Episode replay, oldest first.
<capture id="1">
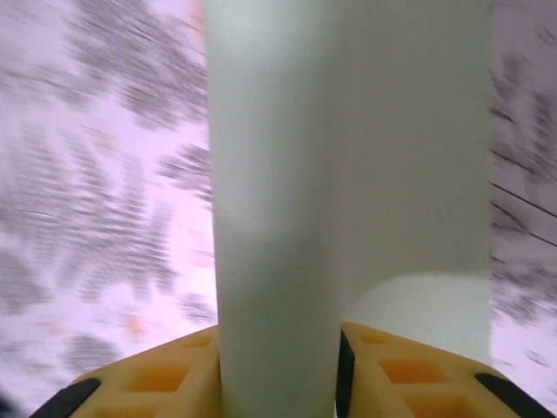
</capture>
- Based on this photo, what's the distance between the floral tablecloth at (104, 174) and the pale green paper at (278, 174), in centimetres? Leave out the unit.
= 14.6
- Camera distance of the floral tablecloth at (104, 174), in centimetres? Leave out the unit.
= 17.2
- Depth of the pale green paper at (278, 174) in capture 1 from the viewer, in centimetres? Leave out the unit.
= 5.7
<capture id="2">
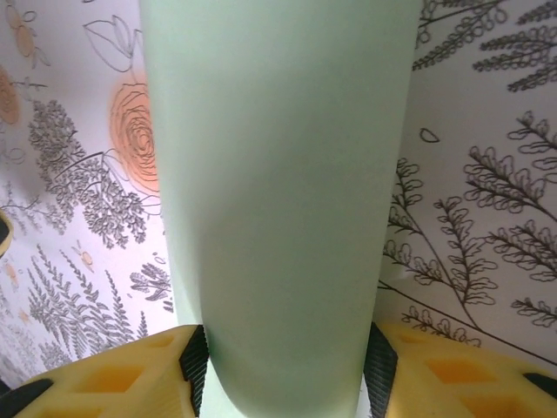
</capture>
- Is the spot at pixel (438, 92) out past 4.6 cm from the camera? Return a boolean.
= true
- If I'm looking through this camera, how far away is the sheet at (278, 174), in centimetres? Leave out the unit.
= 6.8
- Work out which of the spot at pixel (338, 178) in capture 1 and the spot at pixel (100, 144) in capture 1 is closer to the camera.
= spot at pixel (338, 178) in capture 1
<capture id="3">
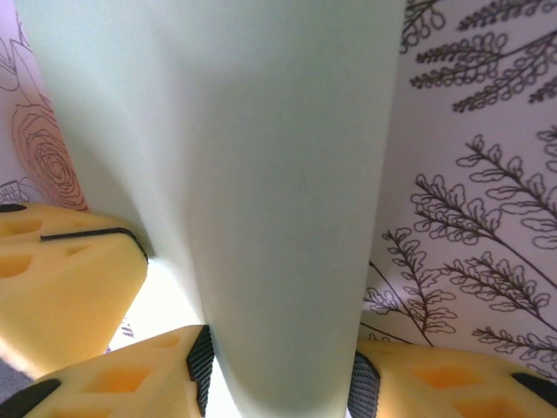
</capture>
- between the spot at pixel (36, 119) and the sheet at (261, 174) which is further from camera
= spot at pixel (36, 119)
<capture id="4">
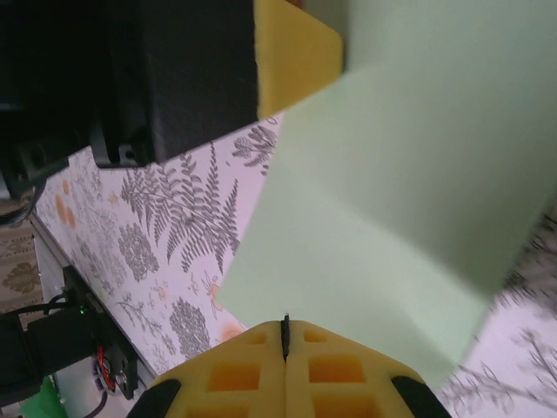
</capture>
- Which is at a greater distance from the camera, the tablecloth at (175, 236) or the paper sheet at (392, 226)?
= tablecloth
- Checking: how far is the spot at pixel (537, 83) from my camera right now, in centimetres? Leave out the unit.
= 8.5
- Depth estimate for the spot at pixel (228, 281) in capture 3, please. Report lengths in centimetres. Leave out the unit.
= 8.3
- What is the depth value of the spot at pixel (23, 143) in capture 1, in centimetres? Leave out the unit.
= 19.2
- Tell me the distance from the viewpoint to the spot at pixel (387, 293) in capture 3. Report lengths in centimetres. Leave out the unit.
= 7.3
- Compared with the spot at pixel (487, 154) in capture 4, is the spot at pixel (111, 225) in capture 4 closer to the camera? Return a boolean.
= false
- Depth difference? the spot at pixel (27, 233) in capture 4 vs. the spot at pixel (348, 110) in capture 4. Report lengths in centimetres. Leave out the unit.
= 48.8
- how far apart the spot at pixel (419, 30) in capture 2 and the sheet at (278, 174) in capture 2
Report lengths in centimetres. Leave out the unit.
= 4.0
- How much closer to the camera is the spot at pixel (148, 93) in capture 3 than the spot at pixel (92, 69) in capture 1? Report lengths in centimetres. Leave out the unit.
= 8.7
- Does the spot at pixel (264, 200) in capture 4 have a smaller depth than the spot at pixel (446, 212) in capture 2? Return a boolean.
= false
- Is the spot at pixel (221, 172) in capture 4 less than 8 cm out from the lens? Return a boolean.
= false
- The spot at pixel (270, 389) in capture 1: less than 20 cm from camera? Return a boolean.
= true
